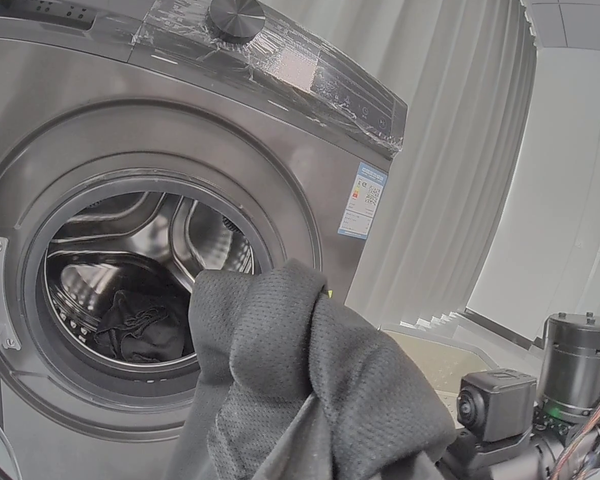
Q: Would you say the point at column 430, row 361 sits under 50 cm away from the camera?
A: no
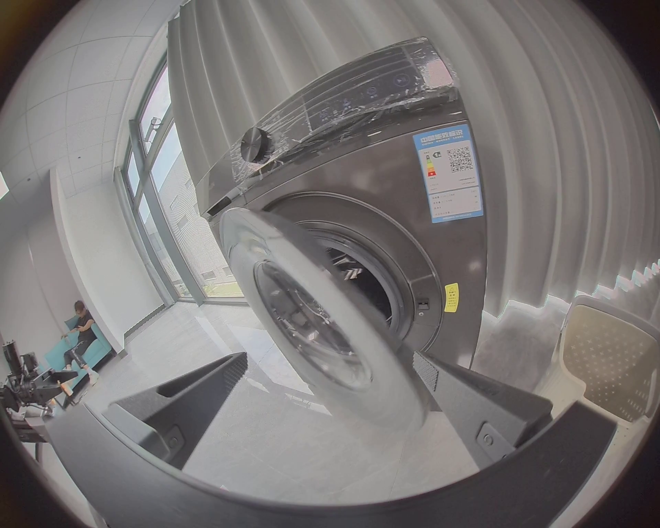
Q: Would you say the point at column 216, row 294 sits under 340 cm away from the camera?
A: yes
